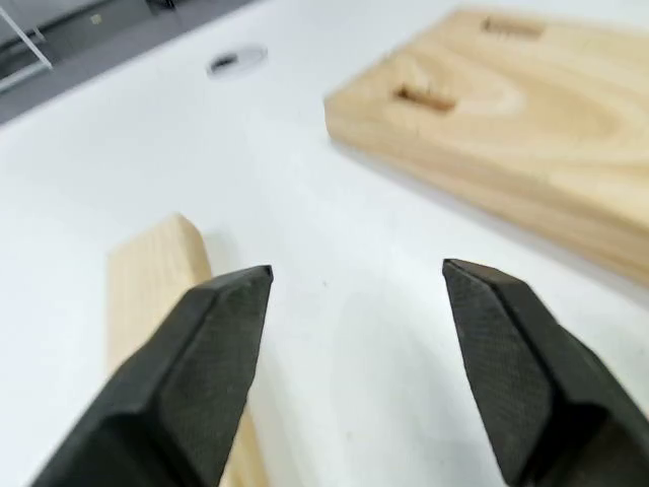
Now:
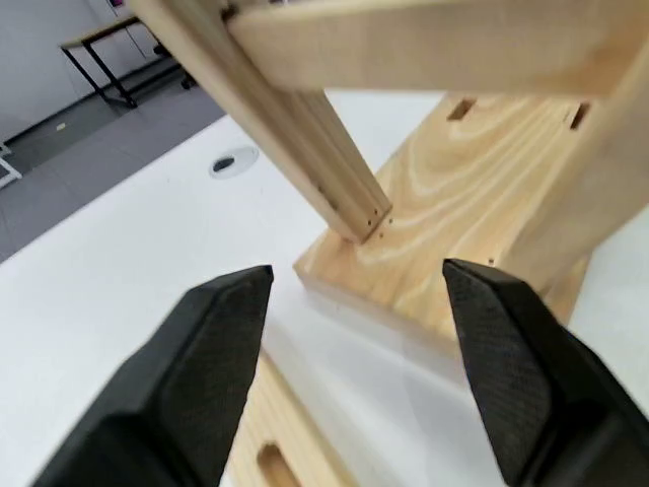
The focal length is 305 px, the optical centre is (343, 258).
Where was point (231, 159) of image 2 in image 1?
[234, 57]
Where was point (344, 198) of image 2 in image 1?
moved
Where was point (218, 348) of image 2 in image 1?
on the gripper
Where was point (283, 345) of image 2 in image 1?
hidden
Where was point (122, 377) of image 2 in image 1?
on the gripper
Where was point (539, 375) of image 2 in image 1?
on the gripper
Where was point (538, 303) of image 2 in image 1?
on the gripper
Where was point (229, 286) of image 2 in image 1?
on the gripper
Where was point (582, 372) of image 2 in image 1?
on the gripper
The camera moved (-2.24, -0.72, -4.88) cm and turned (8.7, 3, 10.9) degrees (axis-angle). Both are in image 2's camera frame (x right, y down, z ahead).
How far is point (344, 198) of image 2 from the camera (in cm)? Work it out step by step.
In image 1: it moved, so can't triangulate
Depth ≈ 18.5 cm
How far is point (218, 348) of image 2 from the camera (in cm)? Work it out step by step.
In image 1: it moves with the camera, so can't triangulate
Depth ≈ 6.9 cm
